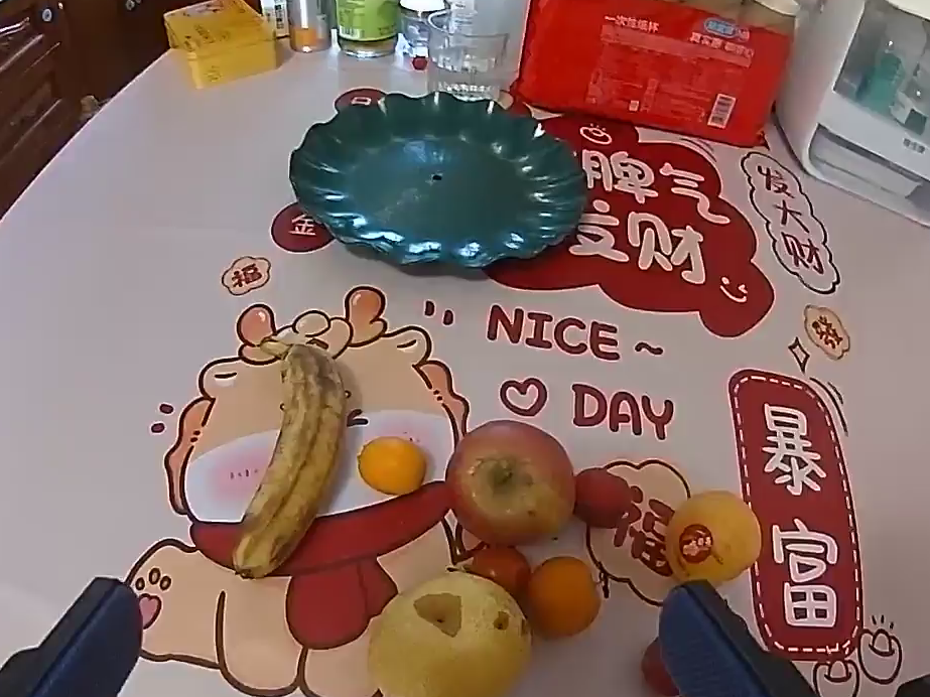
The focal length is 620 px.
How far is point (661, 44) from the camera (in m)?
0.485
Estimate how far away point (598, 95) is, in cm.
54.7
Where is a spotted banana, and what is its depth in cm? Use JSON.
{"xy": [297, 458], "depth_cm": 32.0}
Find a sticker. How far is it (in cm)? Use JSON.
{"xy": [698, 543], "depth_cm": 28.7}
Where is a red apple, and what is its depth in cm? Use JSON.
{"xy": [511, 481], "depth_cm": 29.4}
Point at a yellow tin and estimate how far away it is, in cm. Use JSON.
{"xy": [222, 40], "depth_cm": 58.3}
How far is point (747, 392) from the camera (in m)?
0.390
